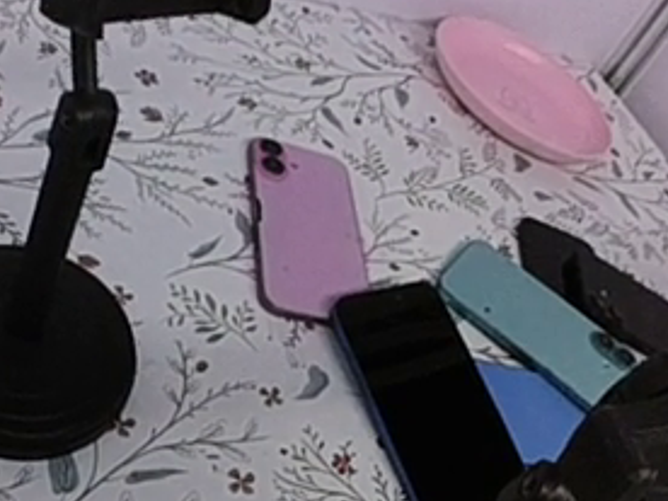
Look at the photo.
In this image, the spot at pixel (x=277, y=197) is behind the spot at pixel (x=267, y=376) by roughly 8.8 cm.
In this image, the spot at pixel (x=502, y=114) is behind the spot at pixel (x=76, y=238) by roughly 27.7 cm.
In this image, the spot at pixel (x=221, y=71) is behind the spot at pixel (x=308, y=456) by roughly 19.1 cm.
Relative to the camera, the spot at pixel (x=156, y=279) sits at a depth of 43.0 cm.
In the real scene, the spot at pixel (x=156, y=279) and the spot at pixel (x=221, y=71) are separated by 21.6 cm, point to point.
